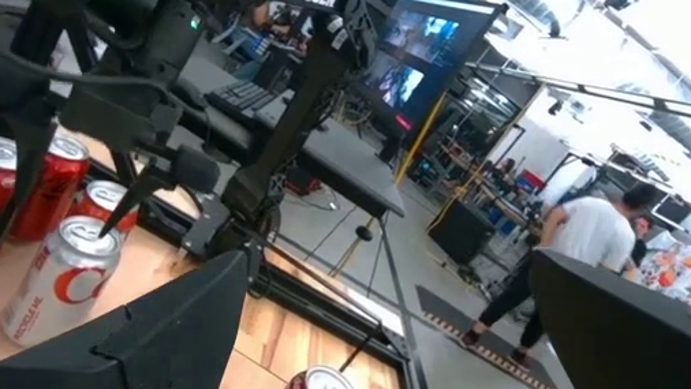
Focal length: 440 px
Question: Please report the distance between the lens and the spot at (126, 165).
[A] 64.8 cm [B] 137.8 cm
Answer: A

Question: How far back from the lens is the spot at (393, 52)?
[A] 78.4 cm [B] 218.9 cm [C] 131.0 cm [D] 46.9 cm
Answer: C

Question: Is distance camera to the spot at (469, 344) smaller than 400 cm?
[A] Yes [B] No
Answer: A

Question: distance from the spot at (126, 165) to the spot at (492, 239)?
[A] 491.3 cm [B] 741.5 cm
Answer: A

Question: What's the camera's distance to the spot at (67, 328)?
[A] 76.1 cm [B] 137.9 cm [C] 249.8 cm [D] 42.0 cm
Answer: D

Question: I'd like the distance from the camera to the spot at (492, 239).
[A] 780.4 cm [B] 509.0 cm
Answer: B

